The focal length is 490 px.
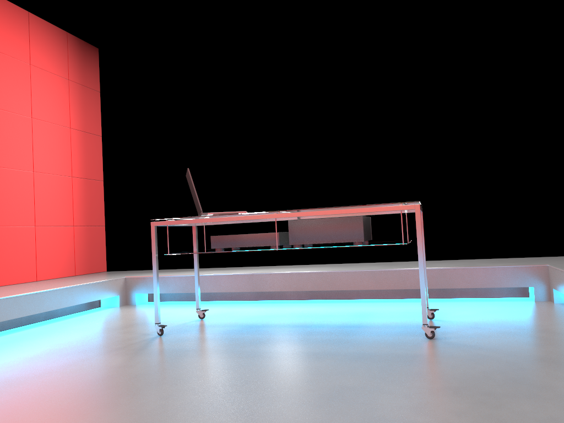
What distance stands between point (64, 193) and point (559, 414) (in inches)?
181

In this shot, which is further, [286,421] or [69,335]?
[69,335]

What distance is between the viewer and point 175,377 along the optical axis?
2005mm

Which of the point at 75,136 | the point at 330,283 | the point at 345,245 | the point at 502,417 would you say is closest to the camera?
the point at 502,417

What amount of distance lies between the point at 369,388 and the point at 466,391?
32 cm

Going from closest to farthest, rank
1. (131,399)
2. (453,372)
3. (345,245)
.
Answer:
(131,399) < (453,372) < (345,245)

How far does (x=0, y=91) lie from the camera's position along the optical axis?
419cm

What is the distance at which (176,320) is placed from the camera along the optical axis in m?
3.39

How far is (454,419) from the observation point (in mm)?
1415

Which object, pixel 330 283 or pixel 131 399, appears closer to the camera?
pixel 131 399

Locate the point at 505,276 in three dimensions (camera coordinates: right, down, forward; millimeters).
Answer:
(1583, 458, 3453)

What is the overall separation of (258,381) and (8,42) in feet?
13.0

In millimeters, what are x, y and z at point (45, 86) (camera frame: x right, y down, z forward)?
(-2266, -1198, 4689)

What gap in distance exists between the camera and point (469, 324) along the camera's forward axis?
2732 millimetres

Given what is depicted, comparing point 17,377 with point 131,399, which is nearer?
point 131,399

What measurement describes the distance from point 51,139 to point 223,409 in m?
3.95

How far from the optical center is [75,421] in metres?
1.57

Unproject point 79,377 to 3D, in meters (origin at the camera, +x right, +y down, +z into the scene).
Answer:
(-0.87, 0.71, 2.08)

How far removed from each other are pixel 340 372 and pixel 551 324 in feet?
4.55

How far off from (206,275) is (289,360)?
208cm

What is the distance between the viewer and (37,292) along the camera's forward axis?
3.41 metres

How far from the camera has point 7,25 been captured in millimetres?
4298

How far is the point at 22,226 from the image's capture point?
170 inches
